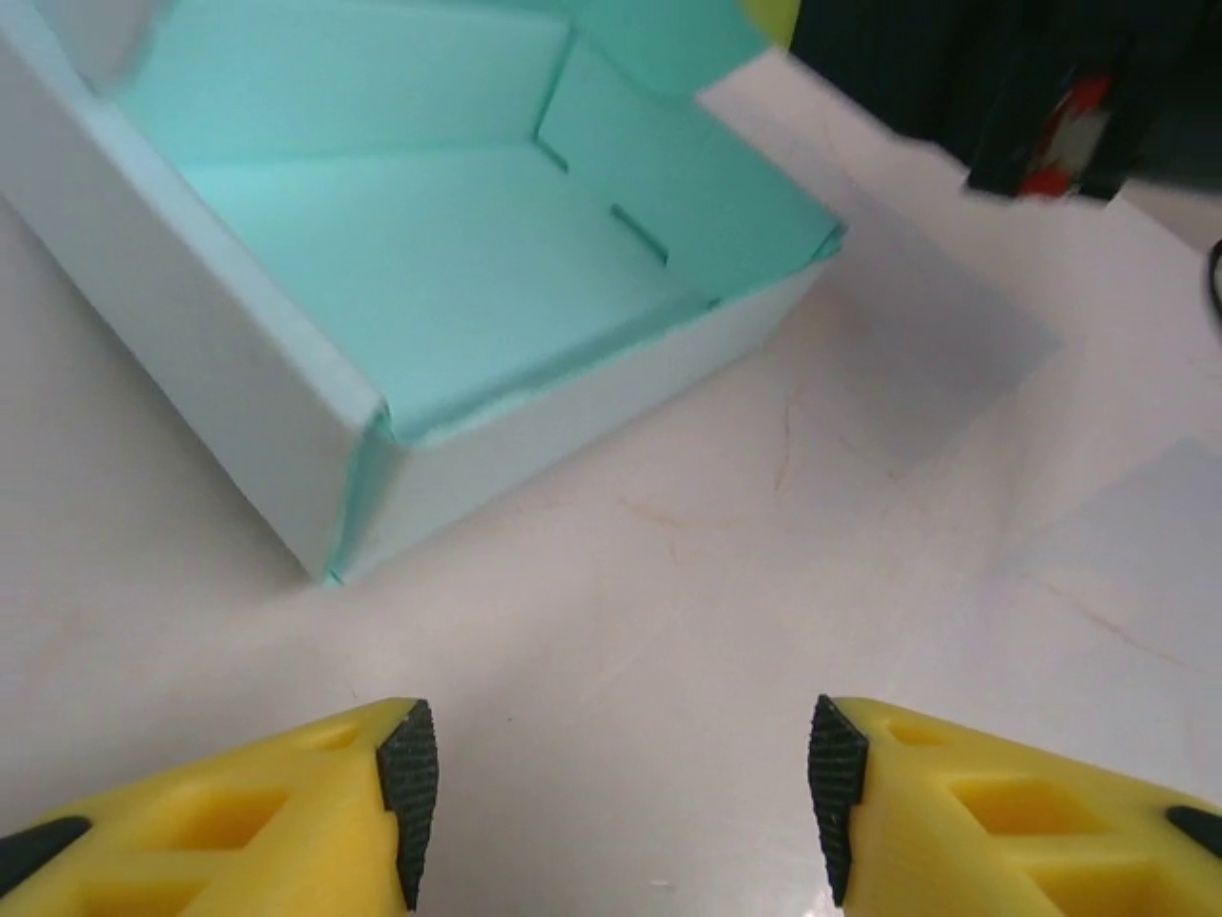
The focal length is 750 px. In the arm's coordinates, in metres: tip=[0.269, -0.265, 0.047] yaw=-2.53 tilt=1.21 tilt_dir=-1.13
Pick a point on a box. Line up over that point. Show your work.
Box: at (409, 243)
Where the gripper would land: (528, 821)
Offset right in the picture ≈ -0.043 m
Offset up in the picture ≈ 0.134 m
Picture right, in the arm's axes = (cos(yaw), sin(yaw)) = (cos(-2.53), sin(-2.53)) = (-0.819, -0.574)
Picture up, in the arm's axes = (-sin(yaw), cos(yaw)) = (0.574, -0.819)
Move = offset right × picture right + offset up × picture up = -0.043 × (-0.819, -0.574) + 0.134 × (0.574, -0.819) = (0.112, -0.085) m
Goal = tip + move = (0.269, -0.265) + (0.112, -0.085) = (0.381, -0.350) m
Distance to move = √(0.112² + (-0.085)²) = 0.141 m
Lined up before moving (within 0.02 m)? 0.141 ≥ 0.02, so no
